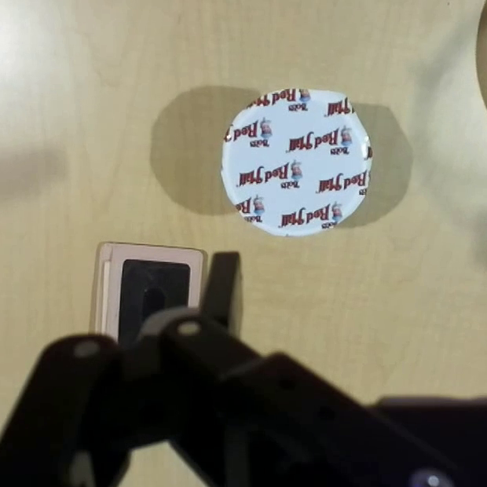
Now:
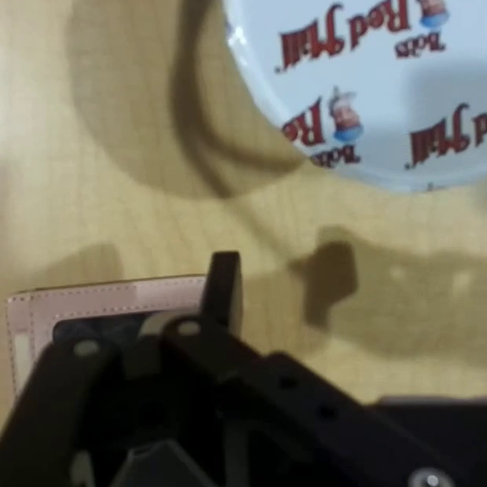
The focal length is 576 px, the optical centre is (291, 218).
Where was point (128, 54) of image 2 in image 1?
[179, 141]
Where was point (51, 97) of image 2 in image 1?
[140, 155]
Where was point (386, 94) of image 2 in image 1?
[275, 200]
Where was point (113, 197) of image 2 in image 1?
[161, 206]
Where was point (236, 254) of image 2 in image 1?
on the gripper
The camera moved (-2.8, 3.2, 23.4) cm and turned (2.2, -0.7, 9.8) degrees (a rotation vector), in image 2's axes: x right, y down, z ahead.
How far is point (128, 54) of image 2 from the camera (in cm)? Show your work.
Same point in image 1: (179, 141)
Lens distortion: small
Corrected for the turn = (179, 141) rotated by (-2.2, 0.7, -9.8) degrees = (177, 183)
Parallax in y = 183 - 54 = 129 px
Pixels from centre = 183 - 218 = -35 px
Depth = (focal length · move down - pixels from centre · move ahead) / parallax = (576 · 3.2 - (-35) · 23.4) / 129 = (1843.2 - (-819)) / 129 = 2662.2 / 129 = 20.6 cm
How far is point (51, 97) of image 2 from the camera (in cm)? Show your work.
Same point in image 1: (140, 155)
Lens distortion: small
Corrected for the turn = (140, 155) rotated by (-2.2, 0.7, -9.8) degrees = (141, 203)
Parallax in y = 203 - 97 = 106 px
Pixels from centre = 203 - 218 = -15 px
Depth = (focal length · move down - pixels from centre · move ahead) / parallax = (576 · 3.2 - (-15) · 23.4) / 106 = (1843.2 - (-351)) / 106 = 2194.2 / 106 = 20.7 cm
